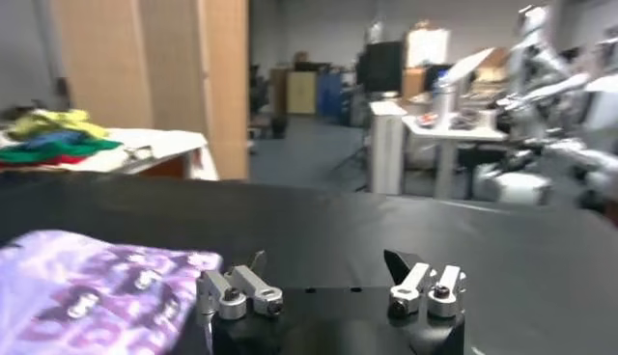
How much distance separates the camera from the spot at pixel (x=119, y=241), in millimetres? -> About 490 mm
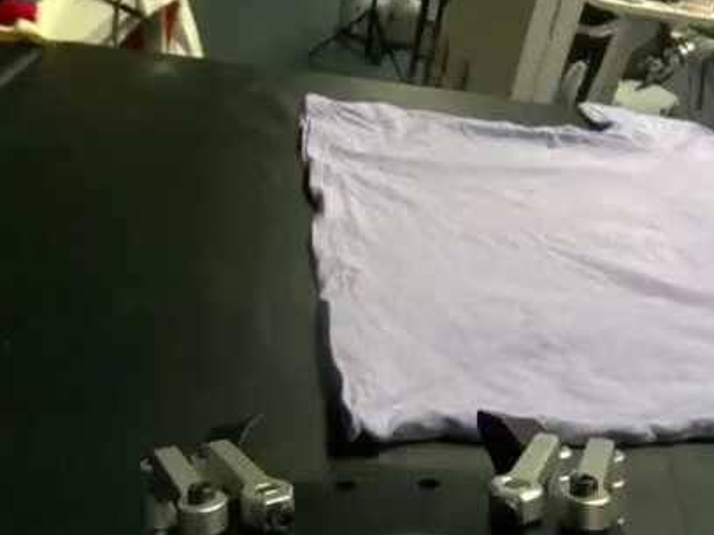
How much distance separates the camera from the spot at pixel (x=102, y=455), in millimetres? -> About 238 mm
